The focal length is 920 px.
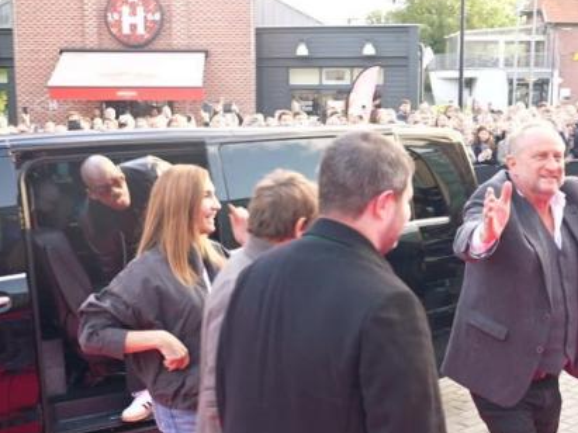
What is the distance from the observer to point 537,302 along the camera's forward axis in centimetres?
343

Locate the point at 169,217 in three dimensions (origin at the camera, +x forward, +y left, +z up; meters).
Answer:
(3.43, 0.44, 0.00)

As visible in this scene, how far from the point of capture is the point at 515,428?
3.38 m

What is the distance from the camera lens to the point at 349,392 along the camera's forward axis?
2027 millimetres

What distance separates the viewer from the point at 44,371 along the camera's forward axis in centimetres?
470

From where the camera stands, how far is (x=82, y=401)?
5019 millimetres

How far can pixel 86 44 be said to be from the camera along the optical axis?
28138 mm

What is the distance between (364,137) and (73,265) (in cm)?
299

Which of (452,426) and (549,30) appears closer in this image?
(452,426)

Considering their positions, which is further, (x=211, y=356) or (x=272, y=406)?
(x=211, y=356)

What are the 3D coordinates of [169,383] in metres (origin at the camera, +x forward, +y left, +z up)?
(3.44, 0.45, -0.62)

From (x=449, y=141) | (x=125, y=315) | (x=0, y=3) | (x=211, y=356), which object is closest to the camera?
(x=211, y=356)

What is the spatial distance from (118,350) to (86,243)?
5.85 ft

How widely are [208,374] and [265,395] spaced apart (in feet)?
2.49

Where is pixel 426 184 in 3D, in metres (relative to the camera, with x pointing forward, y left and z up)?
(5.95, -0.90, 0.21)

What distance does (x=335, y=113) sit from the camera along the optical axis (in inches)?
674

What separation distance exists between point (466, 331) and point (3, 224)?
7.87 feet

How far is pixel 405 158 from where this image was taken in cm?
227

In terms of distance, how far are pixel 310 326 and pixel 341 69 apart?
28223 millimetres

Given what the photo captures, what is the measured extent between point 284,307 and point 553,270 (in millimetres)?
1736

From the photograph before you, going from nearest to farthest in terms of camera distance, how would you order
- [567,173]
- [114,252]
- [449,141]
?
[114,252] < [449,141] < [567,173]

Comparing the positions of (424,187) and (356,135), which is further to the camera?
(424,187)

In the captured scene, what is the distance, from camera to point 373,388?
199 centimetres
